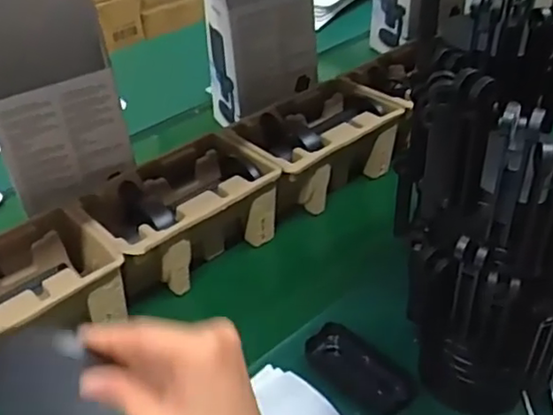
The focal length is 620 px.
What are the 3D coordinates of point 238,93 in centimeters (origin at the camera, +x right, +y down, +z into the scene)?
(-5.9, -17.6, 94.7)

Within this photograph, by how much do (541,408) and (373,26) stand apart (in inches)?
35.24

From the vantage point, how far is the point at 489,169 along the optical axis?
17.03 inches

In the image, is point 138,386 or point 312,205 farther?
point 312,205

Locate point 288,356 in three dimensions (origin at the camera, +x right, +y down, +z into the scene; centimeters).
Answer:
(1.2, 15.1, 63.0)

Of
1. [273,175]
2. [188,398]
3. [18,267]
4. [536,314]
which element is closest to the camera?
[188,398]

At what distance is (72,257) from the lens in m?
0.702

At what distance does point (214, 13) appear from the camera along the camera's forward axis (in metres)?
0.917

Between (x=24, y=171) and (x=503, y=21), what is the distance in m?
0.536

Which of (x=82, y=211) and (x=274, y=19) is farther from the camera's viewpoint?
(x=274, y=19)

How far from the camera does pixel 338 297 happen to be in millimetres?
725

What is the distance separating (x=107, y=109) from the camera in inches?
29.32

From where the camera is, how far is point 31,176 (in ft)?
2.374

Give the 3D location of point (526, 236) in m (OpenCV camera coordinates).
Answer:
(0.170, 0.020, 0.425)

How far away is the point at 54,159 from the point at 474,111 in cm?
51.5

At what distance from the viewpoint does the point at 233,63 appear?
3.036 feet

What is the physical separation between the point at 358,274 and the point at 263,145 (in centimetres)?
20.8

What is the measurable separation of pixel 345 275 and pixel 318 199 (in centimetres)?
11.6

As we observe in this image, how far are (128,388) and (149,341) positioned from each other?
3.2cm

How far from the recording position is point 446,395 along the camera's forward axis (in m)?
0.585

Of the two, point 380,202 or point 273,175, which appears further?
point 380,202

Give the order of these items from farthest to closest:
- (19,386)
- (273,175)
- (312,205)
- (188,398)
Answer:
(312,205) → (273,175) → (19,386) → (188,398)

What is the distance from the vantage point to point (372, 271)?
77.8cm
